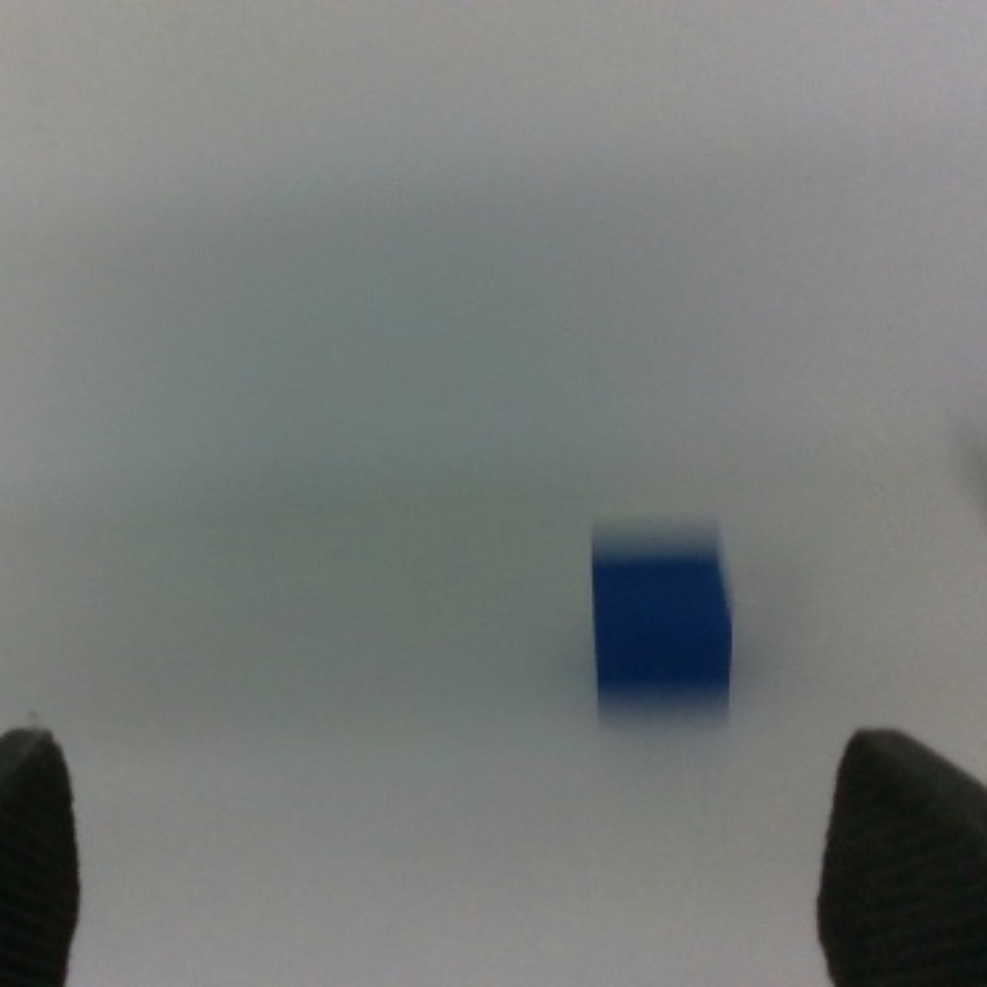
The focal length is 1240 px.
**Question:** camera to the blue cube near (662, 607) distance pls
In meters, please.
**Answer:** 0.451 m

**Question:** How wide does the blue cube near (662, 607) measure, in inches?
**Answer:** 1.9 in

